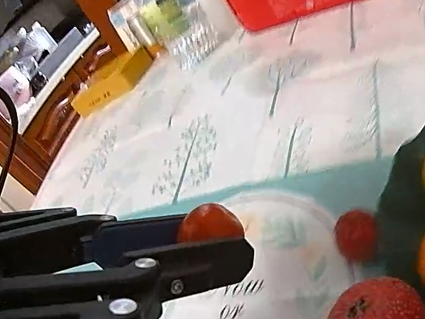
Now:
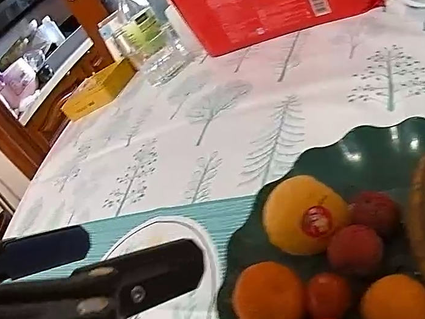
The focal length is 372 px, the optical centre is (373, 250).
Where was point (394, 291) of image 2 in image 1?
out of view
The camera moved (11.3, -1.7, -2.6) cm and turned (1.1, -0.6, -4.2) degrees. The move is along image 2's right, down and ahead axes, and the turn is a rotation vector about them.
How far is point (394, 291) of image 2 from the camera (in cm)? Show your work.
Match in image 1: out of view, so can't triangulate
Depth by eye ≈ 19.6 cm
